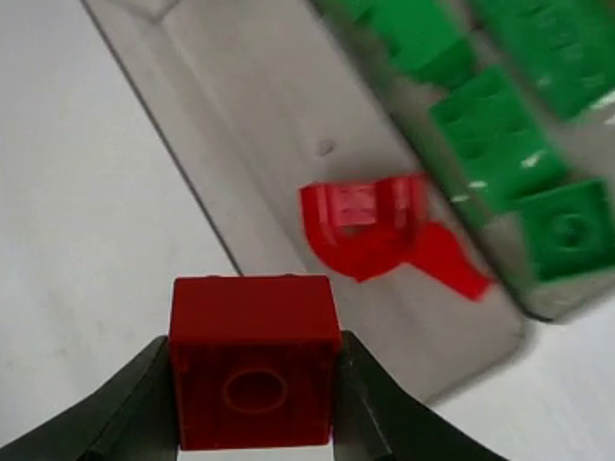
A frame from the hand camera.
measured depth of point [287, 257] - 0.31 metres
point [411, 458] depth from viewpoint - 0.08 metres
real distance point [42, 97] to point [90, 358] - 0.15 metres
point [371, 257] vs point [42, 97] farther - point [42, 97]
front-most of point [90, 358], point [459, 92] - point [459, 92]
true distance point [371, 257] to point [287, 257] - 0.05 metres
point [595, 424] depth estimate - 0.25 metres
